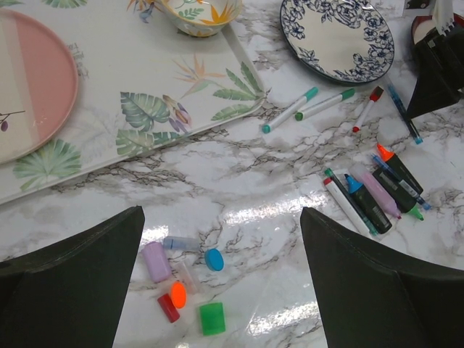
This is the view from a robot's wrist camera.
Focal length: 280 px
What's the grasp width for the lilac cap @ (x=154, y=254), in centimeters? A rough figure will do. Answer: About 2 cm across.
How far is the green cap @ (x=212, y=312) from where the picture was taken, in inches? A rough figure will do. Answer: That's 13 in.
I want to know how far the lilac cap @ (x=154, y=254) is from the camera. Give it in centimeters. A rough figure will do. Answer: It's about 32 cm away.
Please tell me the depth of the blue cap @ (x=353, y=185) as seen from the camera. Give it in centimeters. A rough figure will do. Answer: I'd estimate 41 cm.
